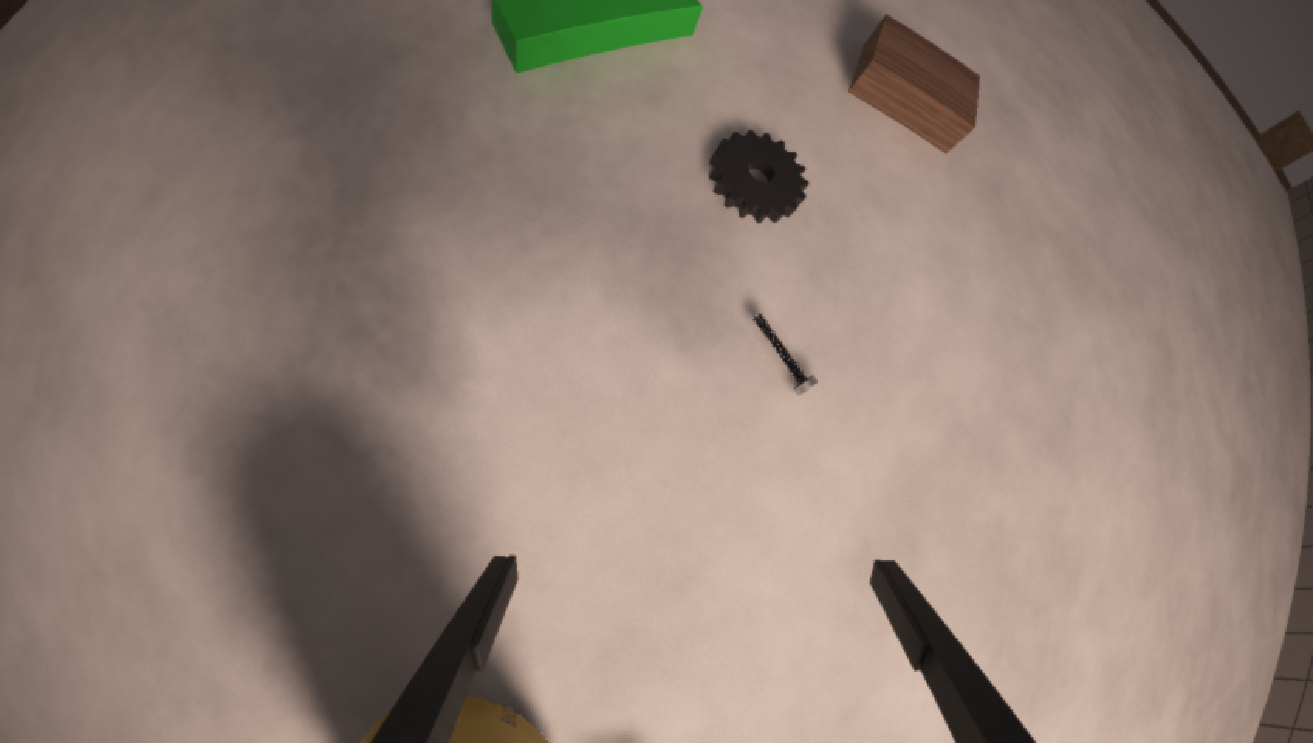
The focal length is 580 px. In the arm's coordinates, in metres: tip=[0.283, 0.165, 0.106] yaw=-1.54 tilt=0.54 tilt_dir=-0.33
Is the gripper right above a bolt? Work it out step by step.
Bolt: at (785, 356)
Going straight down, the gripper lands at: (649, 555)
Offset right in the picture ≈ 0.049 m
Offset up in the picture ≈ 0.074 m
Picture right, in the arm's axes = (cos(yaw), sin(yaw)) = (cos(-1.54), sin(-1.54)) = (0.031, -1.000)
Picture up, in the arm's axes = (-sin(yaw), cos(yaw)) = (1.000, 0.031)
Move = offset right × picture right + offset up × picture up = 0.049 × (0.031, -1.000) + 0.074 × (1.000, 0.031) = (0.076, -0.047) m
Target = tip + move = (0.283, 0.165) + (0.076, -0.047) = (0.359, 0.118) m
Distance to move = √(0.076² + (-0.047)²) = 0.089 m
Lined up (within 0.02 m)? 0.089 ≥ 0.02, so no
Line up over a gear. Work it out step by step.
Gear: at (750, 189)
Going straight down, the gripper lands at: (649, 555)
Offset right in the picture ≈ 0.036 m
Offset up in the picture ≈ 0.144 m
Picture right, in the arm's axes = (cos(yaw), sin(yaw)) = (cos(-1.54), sin(-1.54)) = (0.031, -1.000)
Picture up, in the arm's axes = (-sin(yaw), cos(yaw)) = (1.000, 0.031)
Move = offset right × picture right + offset up × picture up = 0.036 × (0.031, -1.000) + 0.144 × (1.000, 0.031) = (0.145, -0.032) m
Target = tip + move = (0.283, 0.165) + (0.145, -0.032) = (0.428, 0.133) m
Distance to move = √(0.145² + (-0.032)²) = 0.148 m
Already lined up (within 0.02 m)? 0.148 ≥ 0.02, so no
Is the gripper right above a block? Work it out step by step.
Block: at (586, 27)
Going straight down, the gripper lands at: (649, 555)
Offset right in the picture ≈ -0.038 m
Offset up in the picture ≈ 0.211 m
Picture right, in the arm's axes = (cos(yaw), sin(yaw)) = (cos(-1.54), sin(-1.54)) = (0.031, -1.000)
Picture up, in the arm's axes = (-sin(yaw), cos(yaw)) = (1.000, 0.031)
Move = offset right × picture right + offset up × picture up = -0.038 × (0.031, -1.000) + 0.211 × (1.000, 0.031) = (0.210, 0.045) m
Target = tip + move = (0.283, 0.165) + (0.210, 0.045) = (0.493, 0.210) m
Distance to move = √(0.210² + 0.045²) = 0.215 m
Lined up (within 0.02 m)? 0.215 ≥ 0.02, so no
